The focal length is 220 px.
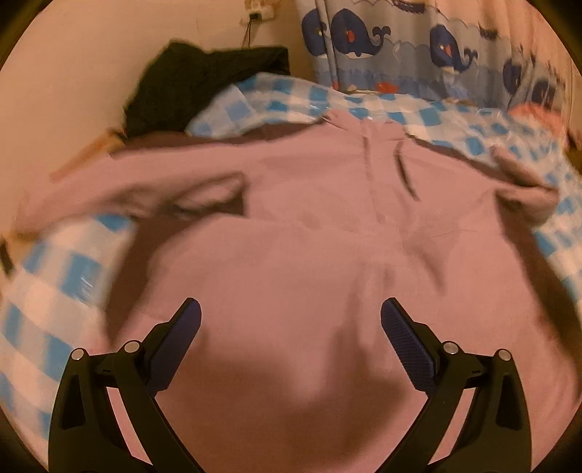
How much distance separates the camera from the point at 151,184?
26.3 centimetres

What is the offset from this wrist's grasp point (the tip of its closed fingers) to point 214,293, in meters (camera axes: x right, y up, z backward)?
(-0.061, -0.010, -0.045)

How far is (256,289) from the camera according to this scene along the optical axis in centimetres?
18.5

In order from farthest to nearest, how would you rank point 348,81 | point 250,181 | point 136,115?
point 348,81 → point 136,115 → point 250,181

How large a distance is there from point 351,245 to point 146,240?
20.0cm

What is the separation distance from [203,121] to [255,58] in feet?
1.034

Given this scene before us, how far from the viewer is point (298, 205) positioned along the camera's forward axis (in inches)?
12.57

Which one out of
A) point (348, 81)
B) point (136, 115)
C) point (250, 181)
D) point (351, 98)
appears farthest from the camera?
point (348, 81)

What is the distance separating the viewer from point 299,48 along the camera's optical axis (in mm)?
652

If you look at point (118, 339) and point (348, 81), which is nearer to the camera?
point (118, 339)

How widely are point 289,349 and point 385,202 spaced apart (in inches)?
9.96

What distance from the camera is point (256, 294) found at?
0.599 ft

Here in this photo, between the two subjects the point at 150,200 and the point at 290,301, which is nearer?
the point at 290,301

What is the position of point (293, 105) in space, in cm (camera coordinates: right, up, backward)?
(1.2, 36.1, -53.6)

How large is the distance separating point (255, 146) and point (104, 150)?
15.04 inches

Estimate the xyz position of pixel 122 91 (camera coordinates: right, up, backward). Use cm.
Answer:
(-50.7, 44.6, -42.6)

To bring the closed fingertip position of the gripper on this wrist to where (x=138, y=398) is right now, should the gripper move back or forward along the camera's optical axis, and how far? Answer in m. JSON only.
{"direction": "back", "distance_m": 0.090}

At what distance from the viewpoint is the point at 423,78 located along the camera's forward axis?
65.0 centimetres

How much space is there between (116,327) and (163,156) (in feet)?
0.839

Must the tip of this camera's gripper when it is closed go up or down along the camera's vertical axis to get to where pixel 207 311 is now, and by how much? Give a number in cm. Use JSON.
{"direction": "down", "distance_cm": 2.4}

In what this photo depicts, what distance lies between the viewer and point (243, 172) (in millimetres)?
338

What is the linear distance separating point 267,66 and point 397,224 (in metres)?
0.669

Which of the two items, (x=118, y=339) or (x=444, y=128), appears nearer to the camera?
(x=118, y=339)

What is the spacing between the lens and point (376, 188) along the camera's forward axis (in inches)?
13.29

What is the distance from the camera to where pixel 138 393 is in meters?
0.042

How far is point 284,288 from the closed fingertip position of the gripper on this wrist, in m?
0.058

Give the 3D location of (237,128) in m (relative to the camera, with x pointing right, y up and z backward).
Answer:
(-0.125, 0.269, -0.492)
